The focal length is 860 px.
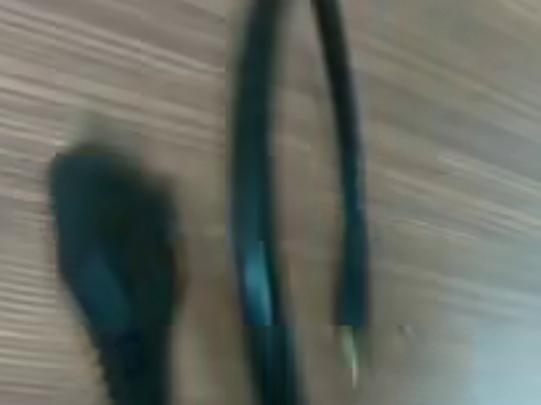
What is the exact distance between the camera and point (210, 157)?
253mm

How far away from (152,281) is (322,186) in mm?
59

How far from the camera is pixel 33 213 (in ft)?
0.77

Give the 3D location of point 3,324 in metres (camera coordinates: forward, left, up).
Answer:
(0.230, 0.063, -0.031)

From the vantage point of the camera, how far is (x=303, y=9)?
10.43 inches

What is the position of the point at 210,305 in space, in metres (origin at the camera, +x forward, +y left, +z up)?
(0.252, 0.016, -0.030)

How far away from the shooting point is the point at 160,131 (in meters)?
0.25

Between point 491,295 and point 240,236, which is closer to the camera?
point 240,236

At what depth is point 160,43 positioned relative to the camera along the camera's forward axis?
247 millimetres

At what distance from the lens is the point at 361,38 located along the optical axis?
27.3cm

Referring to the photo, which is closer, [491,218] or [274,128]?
[274,128]

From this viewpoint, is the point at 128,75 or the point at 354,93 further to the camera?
the point at 354,93

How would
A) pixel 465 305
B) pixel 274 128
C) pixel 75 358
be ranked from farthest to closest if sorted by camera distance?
1. pixel 465 305
2. pixel 274 128
3. pixel 75 358

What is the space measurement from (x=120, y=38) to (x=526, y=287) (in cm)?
16.0

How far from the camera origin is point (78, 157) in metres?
0.24

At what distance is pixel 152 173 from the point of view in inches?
9.68

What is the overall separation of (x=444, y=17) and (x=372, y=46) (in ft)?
0.10

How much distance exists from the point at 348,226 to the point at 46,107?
0.298ft

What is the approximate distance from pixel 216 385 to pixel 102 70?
0.09 metres

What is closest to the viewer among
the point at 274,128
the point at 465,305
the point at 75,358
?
the point at 75,358

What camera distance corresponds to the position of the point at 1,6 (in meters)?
0.23

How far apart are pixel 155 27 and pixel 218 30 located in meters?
0.02

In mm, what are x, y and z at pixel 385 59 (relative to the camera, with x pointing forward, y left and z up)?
(277, -37, 45)
